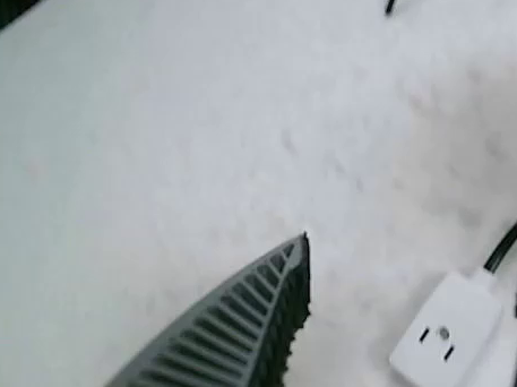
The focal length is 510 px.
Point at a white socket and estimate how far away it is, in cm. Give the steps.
Position in the image: (450, 334)
Edge pixels: (413, 384), (491, 272)
Size in pixels = √((491 − 413)² + (384 − 272)²) = 136 px
Actual size ≈ 5.4 cm
Distance = focal length × actual size / size in pixels = 510 × 5.4 / 136 = 20.2 cm
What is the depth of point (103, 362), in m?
0.267
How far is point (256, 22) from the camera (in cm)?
29.2
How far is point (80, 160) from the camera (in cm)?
31.3
